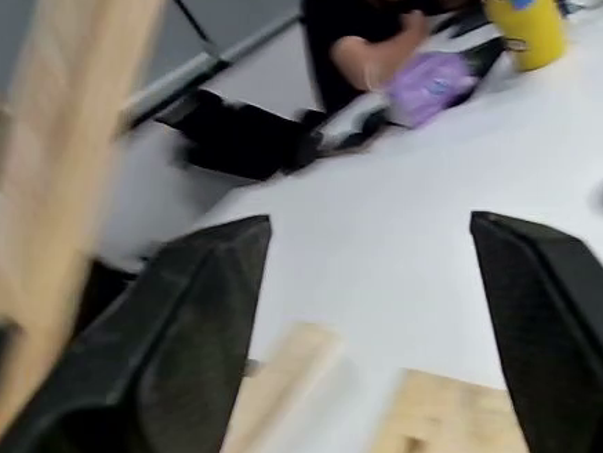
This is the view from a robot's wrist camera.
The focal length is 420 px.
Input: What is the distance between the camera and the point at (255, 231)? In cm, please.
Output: 9.2
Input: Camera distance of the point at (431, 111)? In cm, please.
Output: 59.5
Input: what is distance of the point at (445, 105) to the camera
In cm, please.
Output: 59.5
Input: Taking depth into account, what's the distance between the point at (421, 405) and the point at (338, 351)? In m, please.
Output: 0.117
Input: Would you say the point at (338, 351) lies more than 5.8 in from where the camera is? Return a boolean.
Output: true
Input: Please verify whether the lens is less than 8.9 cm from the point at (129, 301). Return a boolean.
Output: true
